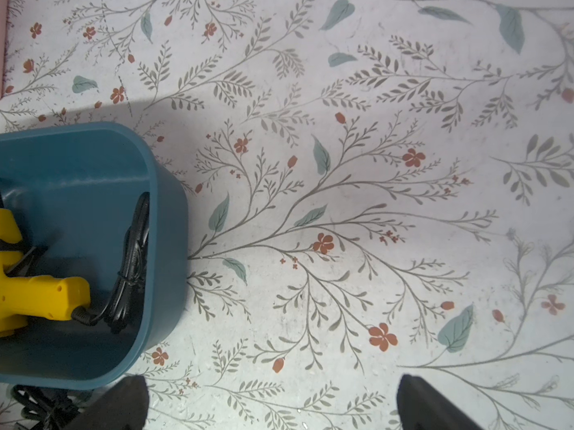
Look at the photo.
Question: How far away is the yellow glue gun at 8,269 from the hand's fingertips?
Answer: 27.8 centimeters

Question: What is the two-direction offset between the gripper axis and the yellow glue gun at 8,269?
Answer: left: 23.6 centimeters, then down: 4.3 centimeters

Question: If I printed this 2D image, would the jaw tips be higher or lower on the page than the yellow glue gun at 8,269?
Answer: lower

